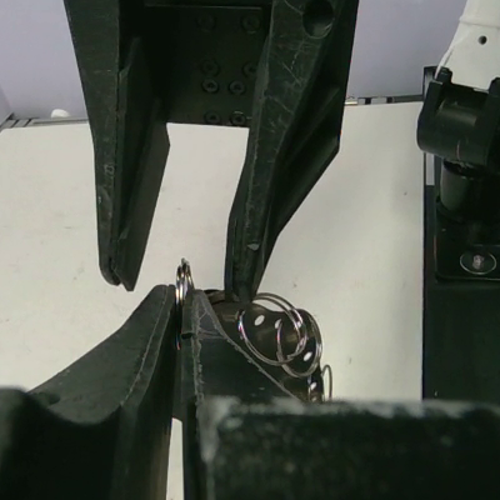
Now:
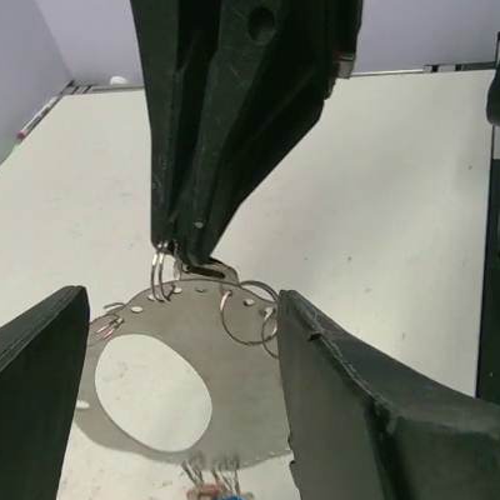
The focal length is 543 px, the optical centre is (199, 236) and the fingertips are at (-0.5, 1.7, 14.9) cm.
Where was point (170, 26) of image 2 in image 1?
[111, 26]
